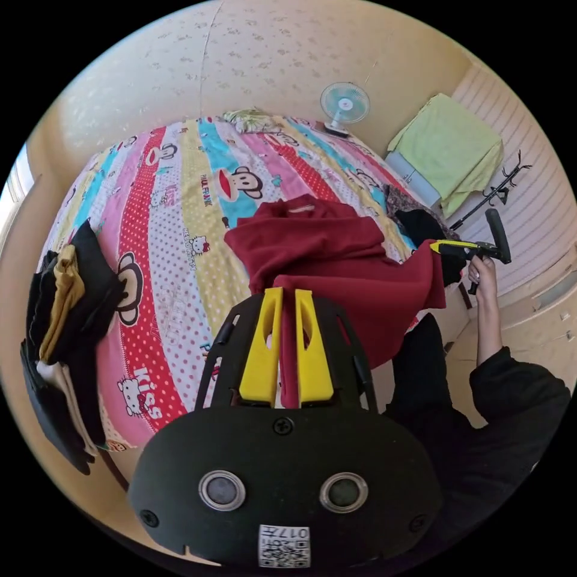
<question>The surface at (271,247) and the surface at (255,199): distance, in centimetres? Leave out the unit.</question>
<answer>25.7</answer>
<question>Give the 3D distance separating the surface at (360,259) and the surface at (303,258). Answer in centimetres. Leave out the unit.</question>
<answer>19.6</answer>
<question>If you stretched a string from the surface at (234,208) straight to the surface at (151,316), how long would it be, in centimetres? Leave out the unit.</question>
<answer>38.3</answer>
